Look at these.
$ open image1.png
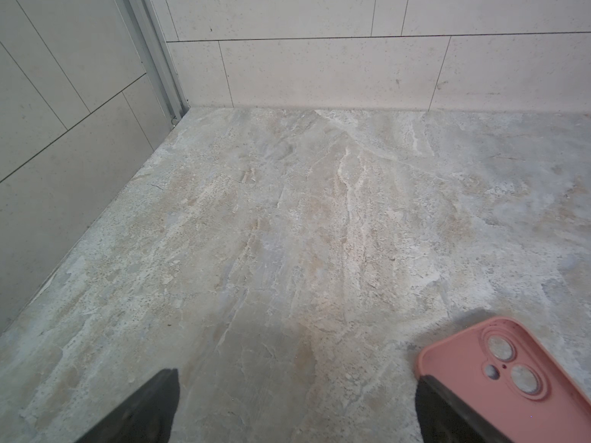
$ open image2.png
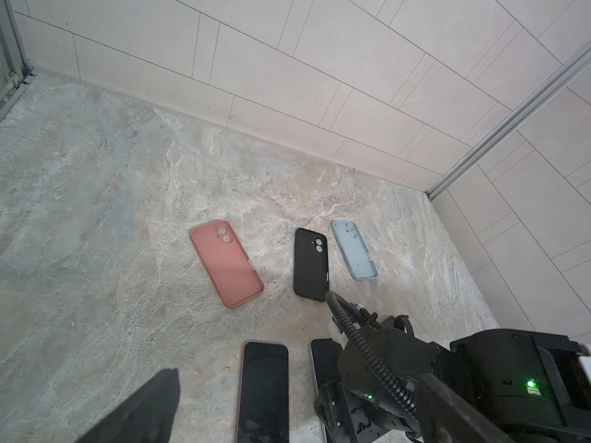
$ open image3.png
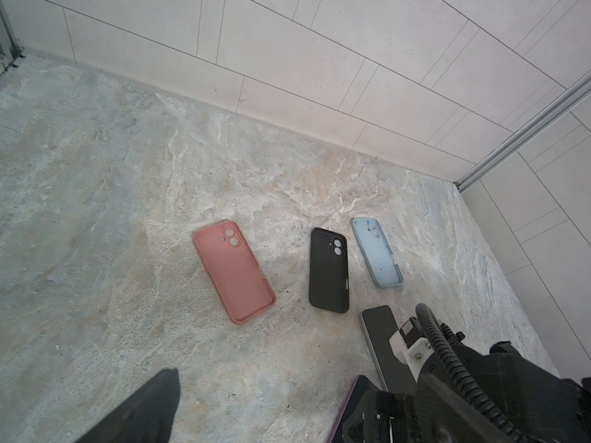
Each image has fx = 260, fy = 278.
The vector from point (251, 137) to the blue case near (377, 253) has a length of 36.2 centimetres.
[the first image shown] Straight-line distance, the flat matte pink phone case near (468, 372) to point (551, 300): 8.7 centimetres.
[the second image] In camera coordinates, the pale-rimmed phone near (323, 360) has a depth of 41.1 centimetres.
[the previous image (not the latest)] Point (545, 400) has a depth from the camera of 15.8 centimetres.
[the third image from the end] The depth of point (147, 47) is 37.5 centimetres.
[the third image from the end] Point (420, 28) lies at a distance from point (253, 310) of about 37.3 centimetres.
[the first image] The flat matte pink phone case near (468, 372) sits 14.8 centimetres from the camera.
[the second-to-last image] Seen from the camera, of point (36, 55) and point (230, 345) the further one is point (36, 55).
